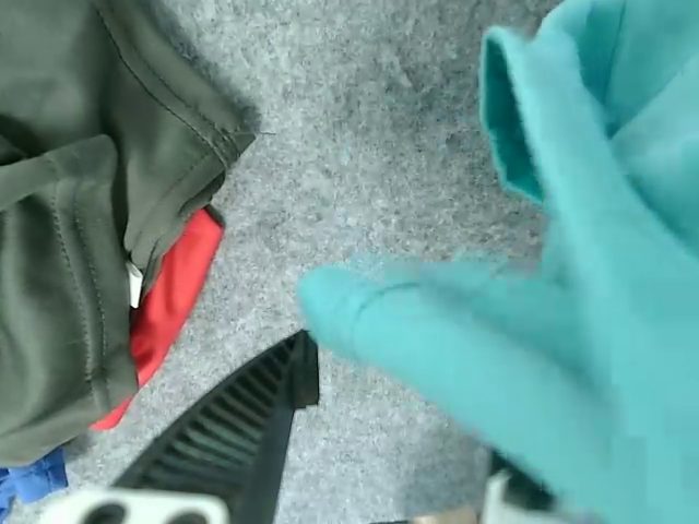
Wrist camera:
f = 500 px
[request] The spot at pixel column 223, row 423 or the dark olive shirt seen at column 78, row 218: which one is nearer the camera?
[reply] Pretty sure it's the spot at pixel column 223, row 423.
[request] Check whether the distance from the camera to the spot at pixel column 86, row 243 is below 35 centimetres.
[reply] Yes.
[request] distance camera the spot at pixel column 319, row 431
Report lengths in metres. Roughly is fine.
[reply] Around 0.21 metres.
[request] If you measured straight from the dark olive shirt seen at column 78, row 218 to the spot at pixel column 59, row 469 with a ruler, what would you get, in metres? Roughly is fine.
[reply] Looks like 0.12 metres.
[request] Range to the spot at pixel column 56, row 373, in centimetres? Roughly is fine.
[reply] Its depth is about 14 centimetres.
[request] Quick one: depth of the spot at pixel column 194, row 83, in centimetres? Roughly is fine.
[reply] It's 16 centimetres away.
